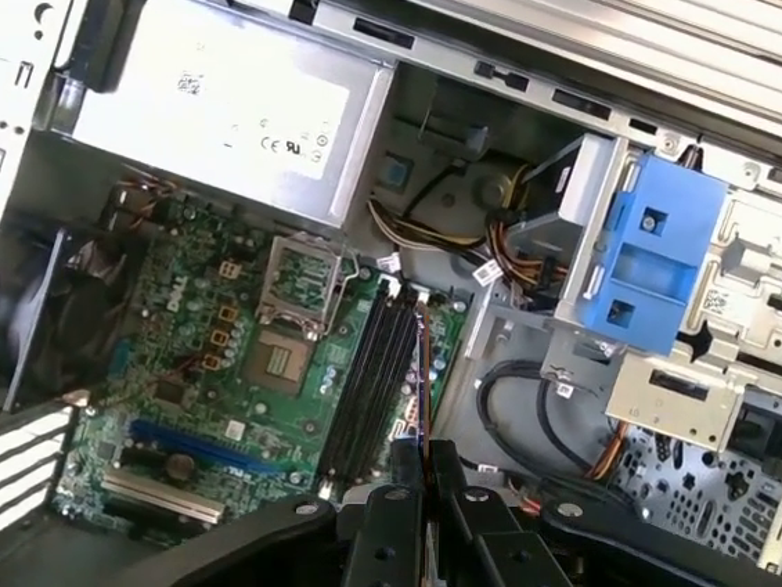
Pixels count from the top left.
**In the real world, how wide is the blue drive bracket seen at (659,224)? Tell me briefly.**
I'd estimate 45mm.

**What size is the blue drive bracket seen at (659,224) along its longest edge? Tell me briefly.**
It comes to about 81mm.

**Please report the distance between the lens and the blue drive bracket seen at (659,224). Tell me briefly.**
It's 243mm away.

